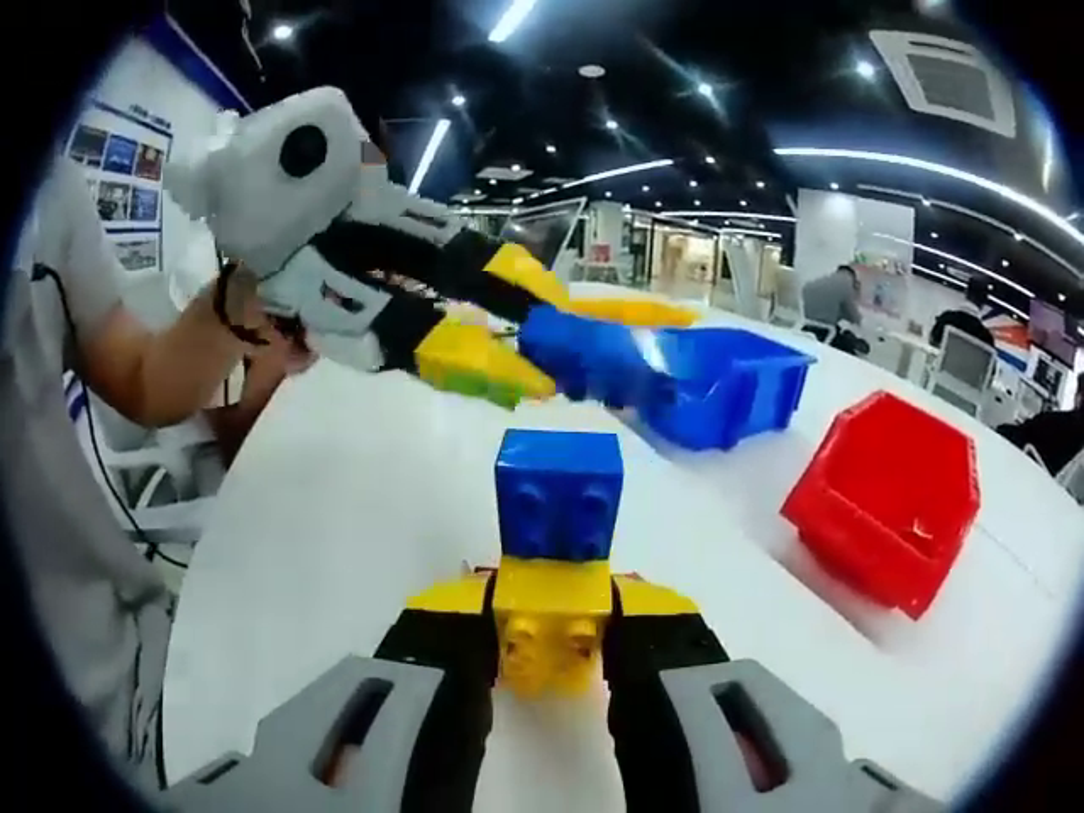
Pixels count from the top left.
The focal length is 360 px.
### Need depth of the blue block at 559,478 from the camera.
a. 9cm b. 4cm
a

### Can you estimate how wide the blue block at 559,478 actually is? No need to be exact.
3cm.

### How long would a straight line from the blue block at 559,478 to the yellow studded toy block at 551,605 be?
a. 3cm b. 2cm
a

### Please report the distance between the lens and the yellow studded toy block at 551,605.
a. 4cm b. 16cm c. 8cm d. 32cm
c

